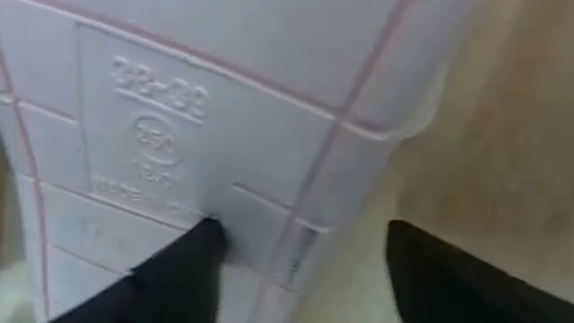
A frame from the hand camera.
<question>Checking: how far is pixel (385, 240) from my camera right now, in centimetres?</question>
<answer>Looks like 10.5 cm.</answer>
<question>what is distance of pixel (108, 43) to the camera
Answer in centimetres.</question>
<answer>About 7.9 cm from the camera.</answer>
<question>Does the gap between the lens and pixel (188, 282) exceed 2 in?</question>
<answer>yes</answer>
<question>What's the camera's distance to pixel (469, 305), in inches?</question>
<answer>The camera is 2.8 in from pixel (469, 305).</answer>
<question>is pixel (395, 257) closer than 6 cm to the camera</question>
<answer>no</answer>
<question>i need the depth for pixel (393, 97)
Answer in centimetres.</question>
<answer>About 7.5 cm.</answer>
